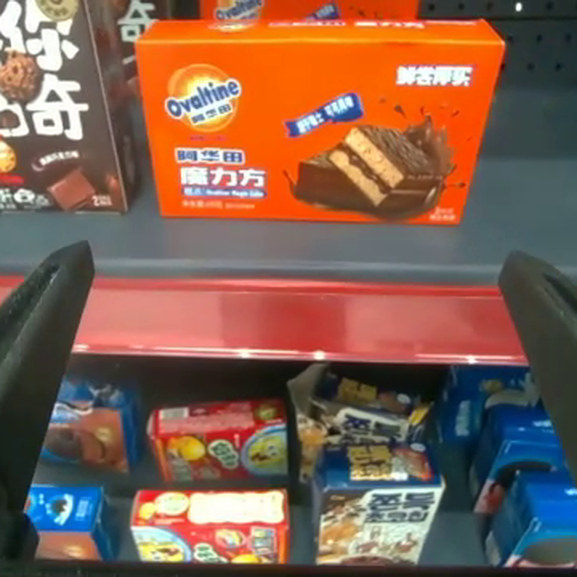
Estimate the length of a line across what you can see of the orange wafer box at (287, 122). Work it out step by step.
True size: about 17.1 cm
Endpoints: (146, 122), (484, 122)
Apparent size = 484 - 146 = 338 px
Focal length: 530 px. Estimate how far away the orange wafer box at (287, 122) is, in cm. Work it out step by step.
Distance = focal length * true size / apparent size = 530 * 17.1 / 338 = 26.8 cm
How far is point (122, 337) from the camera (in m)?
0.275
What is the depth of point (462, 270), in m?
0.259
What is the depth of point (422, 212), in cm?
28.8
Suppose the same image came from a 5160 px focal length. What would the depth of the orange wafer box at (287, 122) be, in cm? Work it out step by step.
Distance = focal length * true size / apparent size = 5160 * 17.1 / 338 = 261.1 cm
